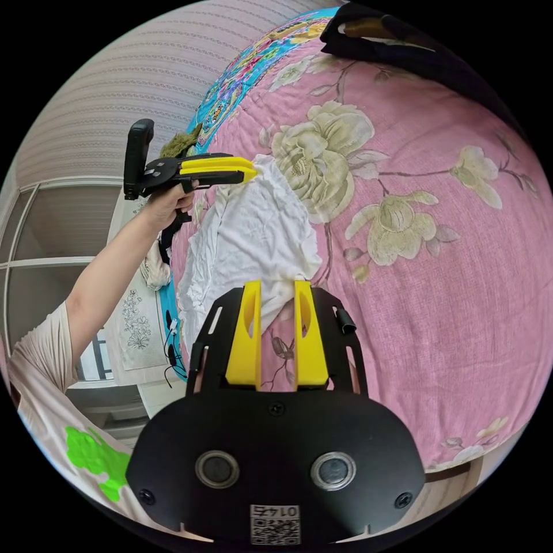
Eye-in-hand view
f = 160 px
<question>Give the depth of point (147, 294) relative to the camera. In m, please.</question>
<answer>about 0.975m</answer>
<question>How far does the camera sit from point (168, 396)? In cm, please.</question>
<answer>about 84.9cm</answer>
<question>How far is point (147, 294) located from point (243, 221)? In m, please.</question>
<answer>about 1.174m</answer>
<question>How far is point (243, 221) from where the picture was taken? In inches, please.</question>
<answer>about 10.8in</answer>
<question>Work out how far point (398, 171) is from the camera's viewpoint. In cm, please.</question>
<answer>about 9.5cm</answer>
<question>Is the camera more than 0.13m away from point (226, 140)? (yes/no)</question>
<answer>yes</answer>
